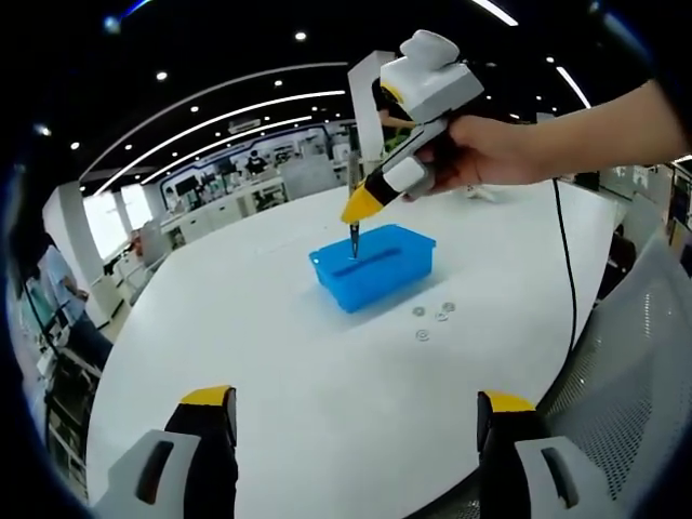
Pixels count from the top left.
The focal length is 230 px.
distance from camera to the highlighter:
Can't see any highlighter.
farther target (the container, the surface at (322, 324)):
The container.
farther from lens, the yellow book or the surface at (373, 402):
No yellow book visible.
